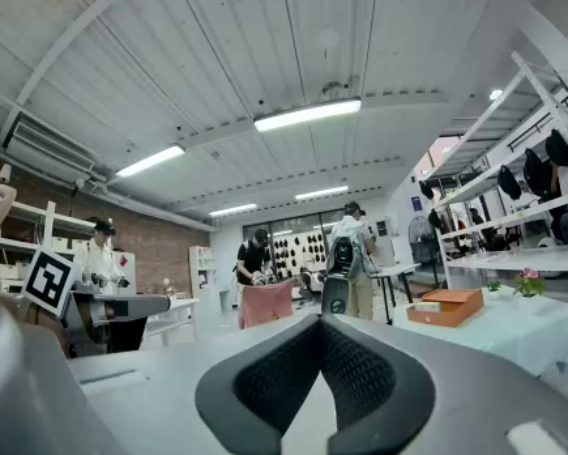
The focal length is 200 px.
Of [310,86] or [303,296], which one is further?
[303,296]

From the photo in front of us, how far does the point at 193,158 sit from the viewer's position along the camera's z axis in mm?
3111

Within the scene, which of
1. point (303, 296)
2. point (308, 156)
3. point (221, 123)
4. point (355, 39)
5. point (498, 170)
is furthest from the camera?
point (303, 296)

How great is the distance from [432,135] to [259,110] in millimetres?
2787

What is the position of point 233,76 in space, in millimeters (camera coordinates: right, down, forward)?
(-584, -1547, 1743)

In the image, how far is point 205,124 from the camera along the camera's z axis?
7.890 ft

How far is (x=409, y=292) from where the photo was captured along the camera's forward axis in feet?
6.65

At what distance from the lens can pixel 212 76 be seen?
1.71 meters

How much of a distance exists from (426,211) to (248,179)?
5019 mm

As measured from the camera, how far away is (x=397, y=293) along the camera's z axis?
3.71 meters

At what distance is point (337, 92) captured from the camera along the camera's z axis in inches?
64.28

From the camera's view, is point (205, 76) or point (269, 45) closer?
point (269, 45)

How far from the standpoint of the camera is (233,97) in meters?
2.02

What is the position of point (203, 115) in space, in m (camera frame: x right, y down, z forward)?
(-1.056, -1.370, 2.234)

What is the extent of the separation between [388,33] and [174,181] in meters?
4.13

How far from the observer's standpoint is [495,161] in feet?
14.05

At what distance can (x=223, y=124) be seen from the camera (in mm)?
2455

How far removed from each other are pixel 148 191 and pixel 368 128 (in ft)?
14.87

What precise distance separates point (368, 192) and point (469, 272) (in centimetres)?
369.9

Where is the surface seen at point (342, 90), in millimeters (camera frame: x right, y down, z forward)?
(666, -1656, 2001)

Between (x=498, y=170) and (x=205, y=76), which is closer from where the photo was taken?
(x=498, y=170)

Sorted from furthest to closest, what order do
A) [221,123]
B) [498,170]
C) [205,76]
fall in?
[221,123], [205,76], [498,170]

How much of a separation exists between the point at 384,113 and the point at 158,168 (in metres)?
3.80
